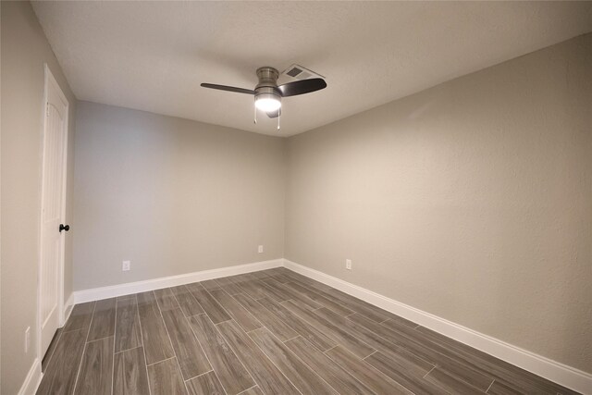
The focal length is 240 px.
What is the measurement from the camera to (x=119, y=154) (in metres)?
3.00

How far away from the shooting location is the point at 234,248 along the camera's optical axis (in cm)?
390

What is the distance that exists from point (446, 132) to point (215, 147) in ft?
10.0

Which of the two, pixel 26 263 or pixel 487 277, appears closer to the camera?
pixel 26 263

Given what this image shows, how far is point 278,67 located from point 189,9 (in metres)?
0.80

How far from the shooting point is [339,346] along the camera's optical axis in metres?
2.06

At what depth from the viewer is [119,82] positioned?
236 cm

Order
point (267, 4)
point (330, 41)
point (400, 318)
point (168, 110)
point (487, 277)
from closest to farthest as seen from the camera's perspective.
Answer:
point (267, 4)
point (330, 41)
point (487, 277)
point (400, 318)
point (168, 110)

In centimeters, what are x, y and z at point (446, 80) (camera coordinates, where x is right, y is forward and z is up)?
(143, 227, 111)

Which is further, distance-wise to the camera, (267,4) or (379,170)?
(379,170)

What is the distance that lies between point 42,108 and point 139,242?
1.94 m

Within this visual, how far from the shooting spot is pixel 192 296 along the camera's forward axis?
301 centimetres

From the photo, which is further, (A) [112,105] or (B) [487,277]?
(A) [112,105]

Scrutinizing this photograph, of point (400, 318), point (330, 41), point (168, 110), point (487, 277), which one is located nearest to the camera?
point (330, 41)

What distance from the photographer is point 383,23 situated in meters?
1.54

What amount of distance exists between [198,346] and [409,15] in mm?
2890

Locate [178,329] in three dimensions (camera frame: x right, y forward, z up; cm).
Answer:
(-112, 227, -126)

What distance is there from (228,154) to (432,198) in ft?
9.66

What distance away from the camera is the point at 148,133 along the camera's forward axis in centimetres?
318

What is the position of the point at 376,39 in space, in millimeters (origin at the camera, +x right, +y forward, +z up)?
(574, 1688, 1122)

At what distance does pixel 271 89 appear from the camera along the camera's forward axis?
75.6 inches

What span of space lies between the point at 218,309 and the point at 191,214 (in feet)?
4.83

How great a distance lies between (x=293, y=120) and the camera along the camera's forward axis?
3434 mm
